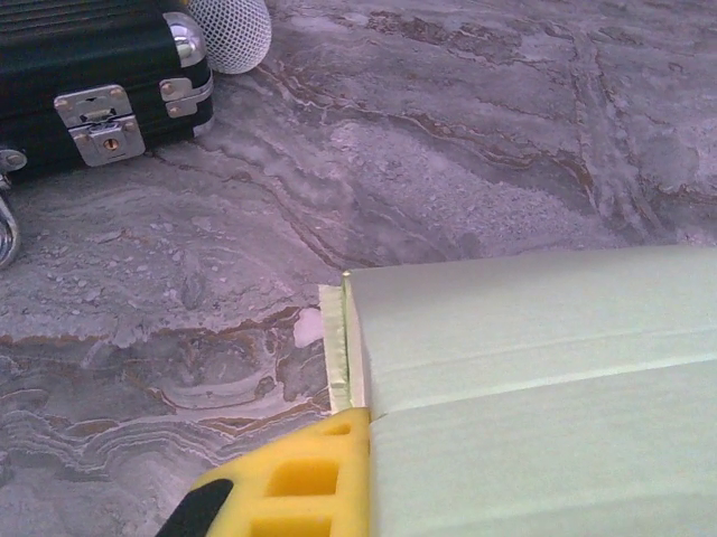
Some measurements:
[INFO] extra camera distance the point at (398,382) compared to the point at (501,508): 3.2 centimeters.
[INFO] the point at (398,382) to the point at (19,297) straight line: 17.9 centimeters.
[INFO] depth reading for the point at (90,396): 17.0 centimeters.
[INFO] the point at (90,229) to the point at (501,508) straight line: 21.2 centimeters.
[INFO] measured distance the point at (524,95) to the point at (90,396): 31.1 centimeters.
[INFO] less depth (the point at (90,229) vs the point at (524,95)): The point at (90,229).
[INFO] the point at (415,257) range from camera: 22.7 centimeters.
